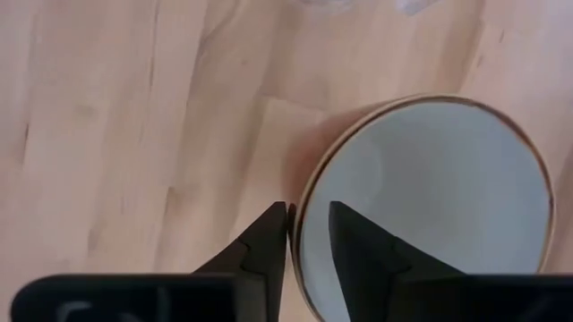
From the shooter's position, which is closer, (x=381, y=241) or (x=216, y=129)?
(x=381, y=241)

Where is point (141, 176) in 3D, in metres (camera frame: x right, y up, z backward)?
(-0.097, -0.009, -0.197)

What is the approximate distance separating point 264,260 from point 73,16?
7.77 inches

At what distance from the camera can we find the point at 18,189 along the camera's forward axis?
0.186 meters

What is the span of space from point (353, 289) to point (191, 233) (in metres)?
0.152

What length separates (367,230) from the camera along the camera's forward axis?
8.5 cm

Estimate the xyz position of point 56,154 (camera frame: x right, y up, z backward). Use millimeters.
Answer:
(-146, 6, -185)

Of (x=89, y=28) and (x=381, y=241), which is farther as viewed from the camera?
(x=89, y=28)

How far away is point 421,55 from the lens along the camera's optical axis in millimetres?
204

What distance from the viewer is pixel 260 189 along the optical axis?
0.206 metres

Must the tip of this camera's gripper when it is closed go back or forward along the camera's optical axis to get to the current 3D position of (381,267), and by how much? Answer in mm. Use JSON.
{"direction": "back", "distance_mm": 43}

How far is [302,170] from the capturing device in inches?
8.14

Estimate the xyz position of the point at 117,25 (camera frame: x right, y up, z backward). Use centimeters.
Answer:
(-10.3, 8.4, -17.7)

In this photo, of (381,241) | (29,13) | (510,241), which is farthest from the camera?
(510,241)

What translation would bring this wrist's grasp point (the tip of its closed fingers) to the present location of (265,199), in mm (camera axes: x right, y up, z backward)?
(-24, -8, -98)

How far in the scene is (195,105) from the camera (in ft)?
0.626

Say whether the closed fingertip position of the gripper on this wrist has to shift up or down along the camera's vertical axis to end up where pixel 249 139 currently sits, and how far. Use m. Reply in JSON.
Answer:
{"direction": "up", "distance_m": 0.035}

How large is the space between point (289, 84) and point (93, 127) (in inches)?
5.11

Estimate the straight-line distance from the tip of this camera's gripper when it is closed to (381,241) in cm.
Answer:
3.6

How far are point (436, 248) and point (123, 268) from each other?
0.229 metres

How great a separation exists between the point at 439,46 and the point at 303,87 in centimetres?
10.1

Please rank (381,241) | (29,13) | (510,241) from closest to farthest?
(381,241) < (29,13) < (510,241)

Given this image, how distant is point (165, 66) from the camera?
0.184m

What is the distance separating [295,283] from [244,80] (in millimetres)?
155

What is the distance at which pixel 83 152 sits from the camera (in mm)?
188

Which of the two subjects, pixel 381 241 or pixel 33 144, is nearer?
pixel 381 241

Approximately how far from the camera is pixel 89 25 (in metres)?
0.175
